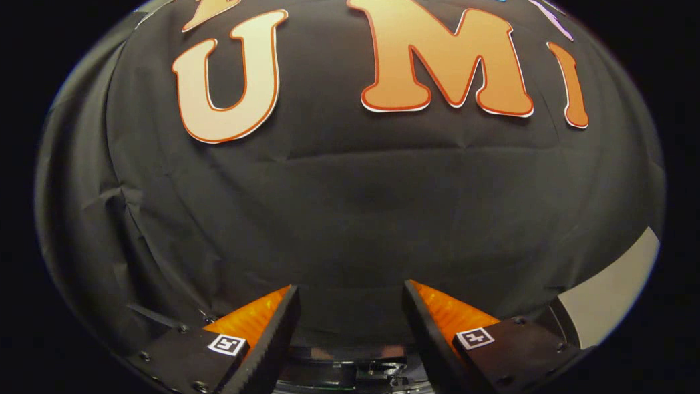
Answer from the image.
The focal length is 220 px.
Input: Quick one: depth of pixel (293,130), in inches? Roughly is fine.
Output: roughly 15 in
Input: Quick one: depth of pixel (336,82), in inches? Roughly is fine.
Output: roughly 13 in
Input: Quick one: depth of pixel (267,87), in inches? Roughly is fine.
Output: roughly 13 in
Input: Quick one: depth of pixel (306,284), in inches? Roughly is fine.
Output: roughly 21 in
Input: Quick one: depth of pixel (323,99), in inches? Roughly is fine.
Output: roughly 13 in
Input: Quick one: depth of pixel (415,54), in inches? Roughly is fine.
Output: roughly 11 in
